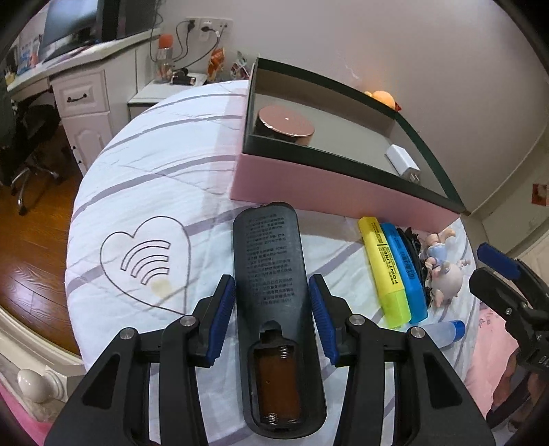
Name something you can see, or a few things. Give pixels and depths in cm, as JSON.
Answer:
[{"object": "rose-gold round tin", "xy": [286, 125], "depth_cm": 14.0}, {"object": "white charger", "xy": [401, 163], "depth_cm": 25.3}, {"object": "black remote control", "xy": [270, 270], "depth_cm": 11.8}]

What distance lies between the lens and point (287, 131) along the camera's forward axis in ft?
0.444

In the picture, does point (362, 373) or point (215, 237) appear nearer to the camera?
point (362, 373)

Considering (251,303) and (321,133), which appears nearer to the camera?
(251,303)

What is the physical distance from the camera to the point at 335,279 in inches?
5.74

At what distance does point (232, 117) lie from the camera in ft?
0.723

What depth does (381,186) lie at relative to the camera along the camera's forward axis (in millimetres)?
153

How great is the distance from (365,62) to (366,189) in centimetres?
117.5

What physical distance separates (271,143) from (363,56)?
119.8 cm

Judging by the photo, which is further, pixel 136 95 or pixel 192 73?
pixel 192 73

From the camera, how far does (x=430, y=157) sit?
0.241m

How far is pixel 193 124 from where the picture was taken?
0.195 m

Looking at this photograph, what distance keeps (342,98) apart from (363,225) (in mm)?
243

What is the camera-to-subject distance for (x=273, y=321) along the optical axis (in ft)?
0.333

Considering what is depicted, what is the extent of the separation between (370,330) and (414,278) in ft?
0.411

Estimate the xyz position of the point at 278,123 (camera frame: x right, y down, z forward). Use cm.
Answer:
(0.6, -7.2, 13.8)

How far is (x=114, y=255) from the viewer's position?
0.353 feet

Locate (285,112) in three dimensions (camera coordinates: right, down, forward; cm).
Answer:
(1.3, -8.9, 14.9)
